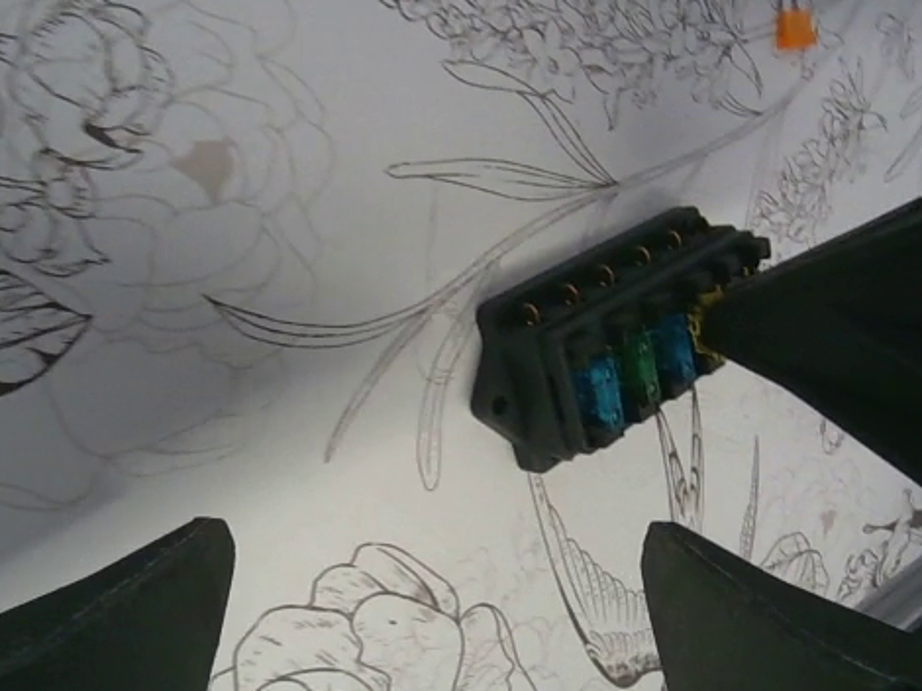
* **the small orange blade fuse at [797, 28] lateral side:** right
